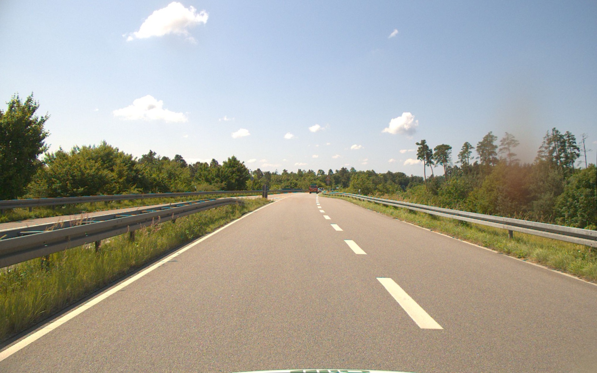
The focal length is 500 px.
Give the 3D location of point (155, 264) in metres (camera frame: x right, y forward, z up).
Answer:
(-2.79, 9.51, -1.46)

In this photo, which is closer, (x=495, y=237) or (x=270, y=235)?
(x=495, y=237)

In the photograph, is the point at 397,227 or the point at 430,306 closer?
the point at 430,306

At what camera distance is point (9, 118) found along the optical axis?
24.1 metres

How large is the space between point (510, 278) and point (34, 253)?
24.2 ft

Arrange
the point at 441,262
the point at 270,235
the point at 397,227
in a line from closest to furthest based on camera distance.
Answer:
the point at 441,262 → the point at 270,235 → the point at 397,227

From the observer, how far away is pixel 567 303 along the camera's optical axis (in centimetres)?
685

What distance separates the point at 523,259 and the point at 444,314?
5681mm

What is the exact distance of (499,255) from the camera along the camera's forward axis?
38.4 ft

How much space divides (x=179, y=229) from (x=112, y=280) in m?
6.47

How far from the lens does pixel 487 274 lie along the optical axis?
9.06 metres

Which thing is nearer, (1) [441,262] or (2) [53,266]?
(2) [53,266]

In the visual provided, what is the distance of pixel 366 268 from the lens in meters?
9.43

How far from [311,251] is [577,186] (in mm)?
38005

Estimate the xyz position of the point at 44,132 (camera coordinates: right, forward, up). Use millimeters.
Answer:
(-12785, 24816, 2404)

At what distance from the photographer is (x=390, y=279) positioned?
827 centimetres

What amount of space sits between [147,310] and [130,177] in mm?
46536

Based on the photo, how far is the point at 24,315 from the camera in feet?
17.2

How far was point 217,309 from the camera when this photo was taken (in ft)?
20.2

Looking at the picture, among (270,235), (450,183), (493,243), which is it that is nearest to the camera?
(493,243)

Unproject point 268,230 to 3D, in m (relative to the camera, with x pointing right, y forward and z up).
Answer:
(-1.20, 17.15, -1.52)

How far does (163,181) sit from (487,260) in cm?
4827

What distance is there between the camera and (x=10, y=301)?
5319mm
